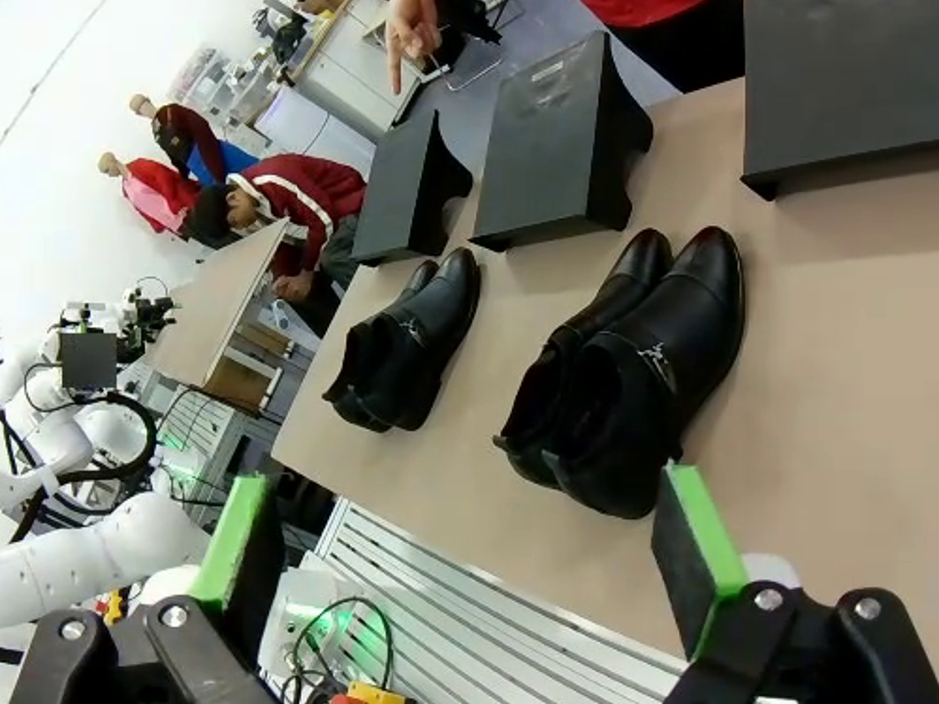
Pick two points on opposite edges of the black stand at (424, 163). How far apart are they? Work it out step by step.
True span ≈ 24.3 cm
Edges: (402, 256), (437, 114)
Span in pixels = √((437 − 402)² + (256 − 114)²) = 146 px
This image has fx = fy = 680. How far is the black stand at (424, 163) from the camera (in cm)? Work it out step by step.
Depth = focal length × true span ÷ span in pixels = 680 × 24.3 ÷ 146 = 113.2 cm
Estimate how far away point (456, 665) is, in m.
0.781
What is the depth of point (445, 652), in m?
0.808
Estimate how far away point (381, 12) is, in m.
4.473
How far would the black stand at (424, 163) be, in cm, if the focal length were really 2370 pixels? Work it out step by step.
Depth = focal length × true span ÷ span in pixels = 2370 × 24.3 ÷ 146 = 394.5 cm
